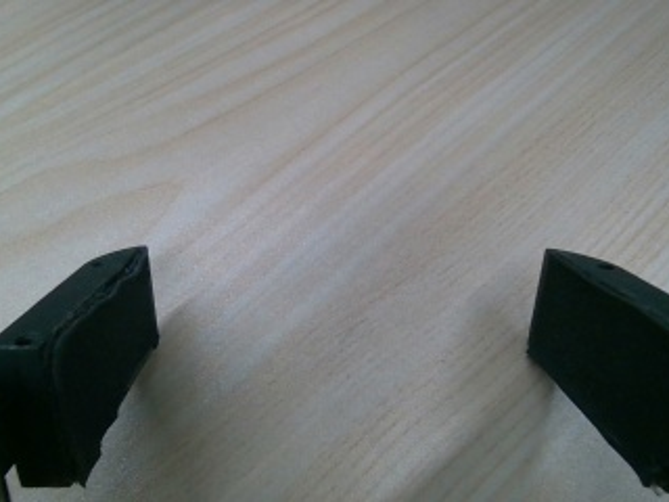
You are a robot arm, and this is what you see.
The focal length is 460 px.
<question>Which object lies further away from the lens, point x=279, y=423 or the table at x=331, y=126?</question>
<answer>Farther: the table at x=331, y=126</answer>
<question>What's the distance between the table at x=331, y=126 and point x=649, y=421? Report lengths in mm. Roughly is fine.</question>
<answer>About 99 millimetres, straight-line.</answer>
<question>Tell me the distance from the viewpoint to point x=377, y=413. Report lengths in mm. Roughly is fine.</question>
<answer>It's roughly 96 millimetres from the lens.</answer>
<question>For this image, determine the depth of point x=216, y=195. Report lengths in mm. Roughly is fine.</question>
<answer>About 118 millimetres from the camera.</answer>
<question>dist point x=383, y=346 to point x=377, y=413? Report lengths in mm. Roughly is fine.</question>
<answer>approx 15 millimetres</answer>
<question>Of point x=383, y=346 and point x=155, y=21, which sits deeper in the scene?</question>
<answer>Point x=155, y=21 is the farther one.</answer>
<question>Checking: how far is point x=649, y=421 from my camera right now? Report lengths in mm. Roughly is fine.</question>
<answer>I'd say 66 millimetres.</answer>
